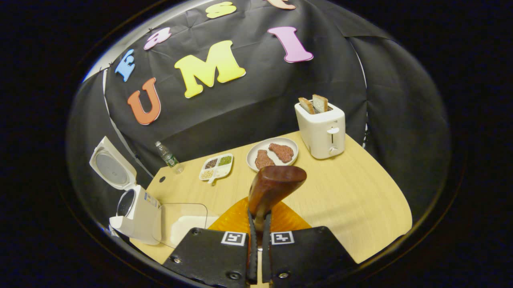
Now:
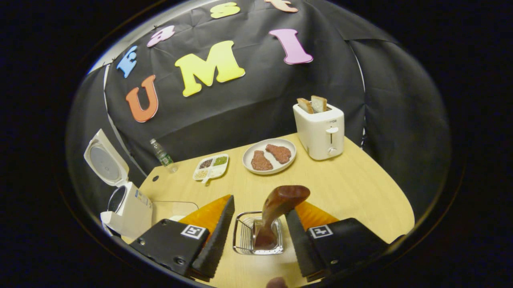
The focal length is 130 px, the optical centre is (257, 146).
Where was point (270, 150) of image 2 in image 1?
[273, 149]
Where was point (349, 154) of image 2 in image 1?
[350, 152]
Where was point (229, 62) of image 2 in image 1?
[228, 62]
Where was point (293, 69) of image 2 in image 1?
[293, 67]
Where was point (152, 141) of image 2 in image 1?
[157, 143]
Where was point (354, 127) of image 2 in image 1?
[356, 124]
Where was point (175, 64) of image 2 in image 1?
[175, 66]
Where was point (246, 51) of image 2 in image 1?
[245, 50]
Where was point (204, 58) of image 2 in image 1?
[203, 59]
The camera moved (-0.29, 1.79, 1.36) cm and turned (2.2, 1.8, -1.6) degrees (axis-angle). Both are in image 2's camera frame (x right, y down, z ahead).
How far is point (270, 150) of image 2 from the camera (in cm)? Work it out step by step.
Same point in image 1: (273, 149)
Lens distortion: small
Corrected for the turn = (273, 149) rotated by (-2.2, -1.8, 1.6) degrees = (269, 154)
Shift in y = 154 − 150 = 4 px, too small to triangulate
Estimated depth ≈ 49.2 cm
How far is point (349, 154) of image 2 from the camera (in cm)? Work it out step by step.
Same point in image 1: (350, 152)
Lens distortion: too large to triangulate
Estimated depth ≈ 35.9 cm
